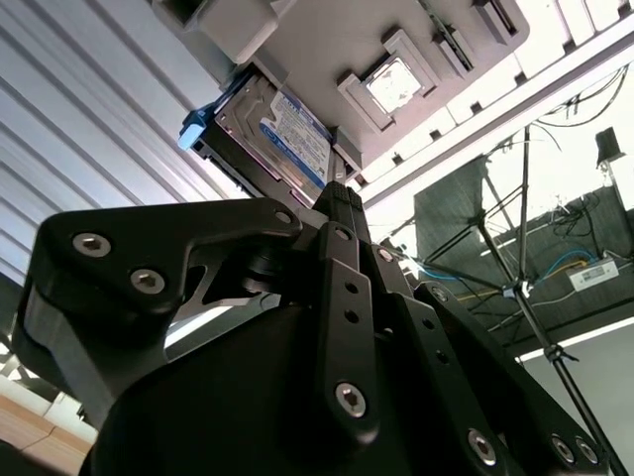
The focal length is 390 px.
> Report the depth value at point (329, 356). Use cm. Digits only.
6.9
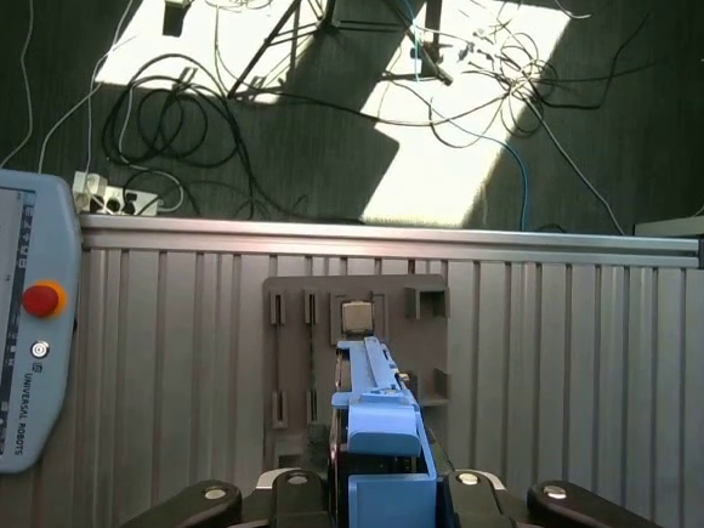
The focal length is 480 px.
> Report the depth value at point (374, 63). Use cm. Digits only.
142.7
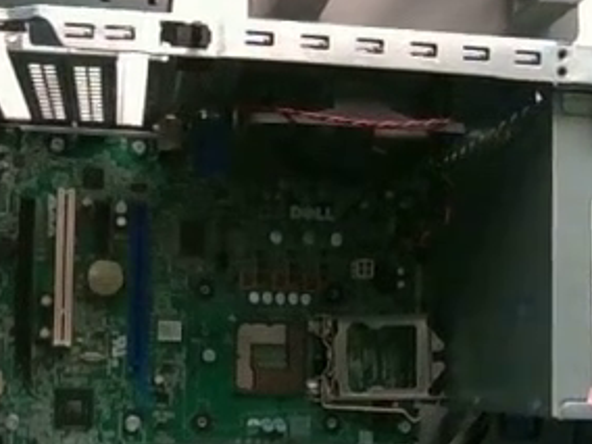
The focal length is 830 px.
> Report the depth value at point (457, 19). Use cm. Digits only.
53.8
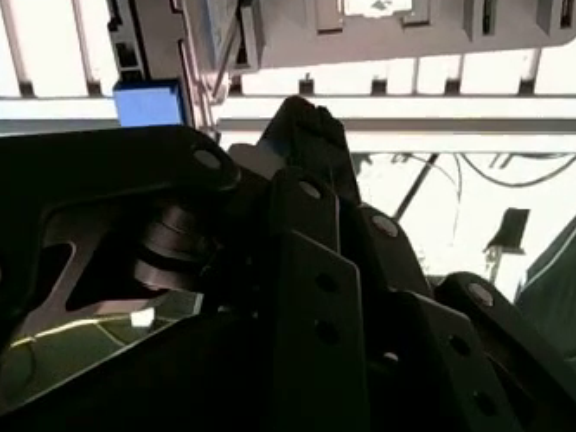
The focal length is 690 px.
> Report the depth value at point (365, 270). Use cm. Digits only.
11.2
